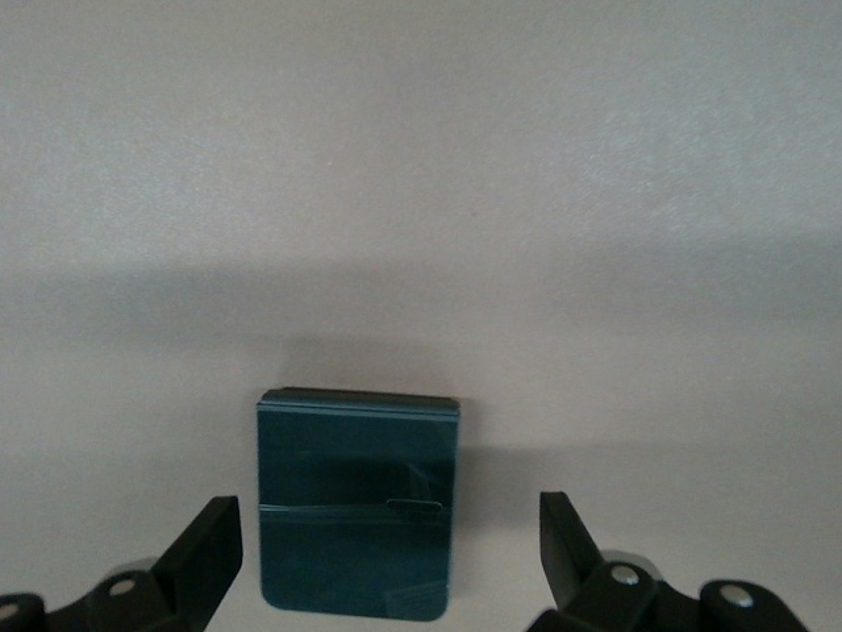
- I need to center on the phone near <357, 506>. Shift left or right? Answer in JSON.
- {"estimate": "left"}
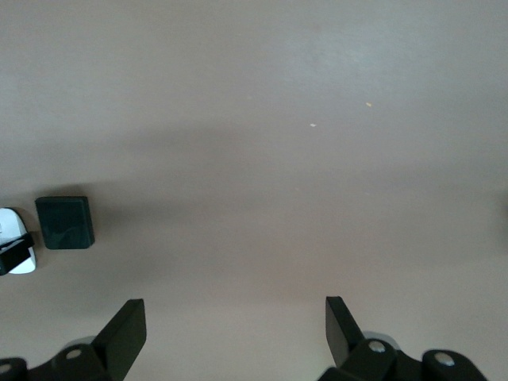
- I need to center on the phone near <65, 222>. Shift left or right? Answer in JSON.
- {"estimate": "left"}
